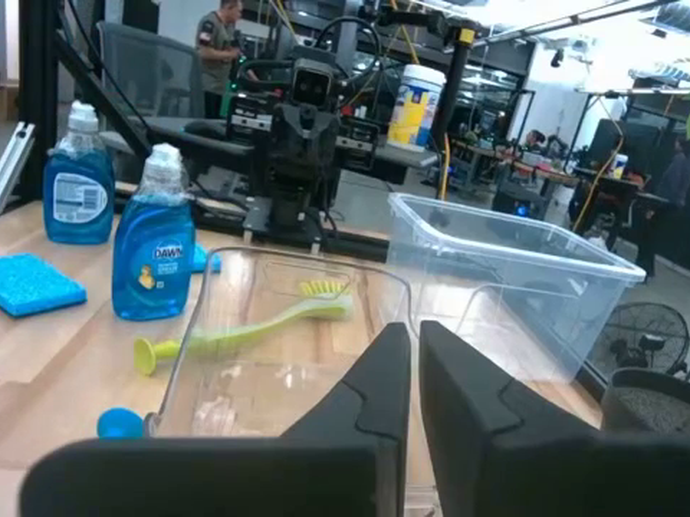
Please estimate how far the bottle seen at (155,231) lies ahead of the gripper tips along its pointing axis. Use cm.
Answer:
around 30.6cm
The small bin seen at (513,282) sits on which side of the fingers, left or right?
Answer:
right
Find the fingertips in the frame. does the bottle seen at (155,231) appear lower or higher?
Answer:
higher
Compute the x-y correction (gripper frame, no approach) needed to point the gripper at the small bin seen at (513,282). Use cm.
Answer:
right: 12.7cm, down: 12.2cm
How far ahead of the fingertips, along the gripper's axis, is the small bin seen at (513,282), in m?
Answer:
around 0.318m
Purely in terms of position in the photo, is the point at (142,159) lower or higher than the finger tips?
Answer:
higher
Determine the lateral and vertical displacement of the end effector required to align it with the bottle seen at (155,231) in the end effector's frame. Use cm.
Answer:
left: 20.6cm, down: 6.7cm
